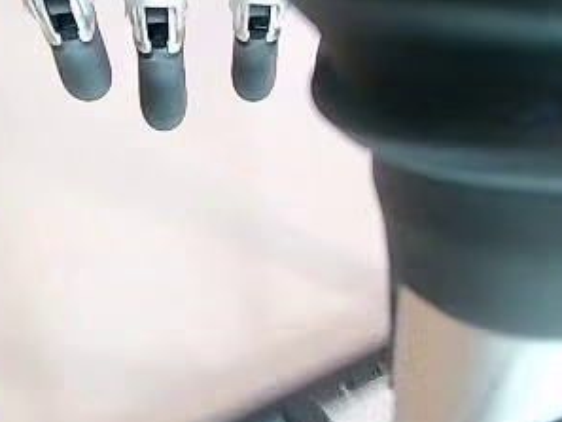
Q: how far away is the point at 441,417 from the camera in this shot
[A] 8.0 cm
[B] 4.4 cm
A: [A]
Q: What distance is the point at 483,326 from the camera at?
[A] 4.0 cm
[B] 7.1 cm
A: [B]
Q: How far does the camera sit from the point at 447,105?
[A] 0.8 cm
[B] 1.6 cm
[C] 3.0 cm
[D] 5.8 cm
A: [D]
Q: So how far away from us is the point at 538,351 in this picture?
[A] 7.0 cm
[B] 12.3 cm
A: [A]
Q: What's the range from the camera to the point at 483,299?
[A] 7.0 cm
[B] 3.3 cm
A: [A]
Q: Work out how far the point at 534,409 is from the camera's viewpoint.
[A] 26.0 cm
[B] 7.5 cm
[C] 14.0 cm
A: [B]
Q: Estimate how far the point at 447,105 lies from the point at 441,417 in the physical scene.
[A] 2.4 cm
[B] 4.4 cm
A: [B]
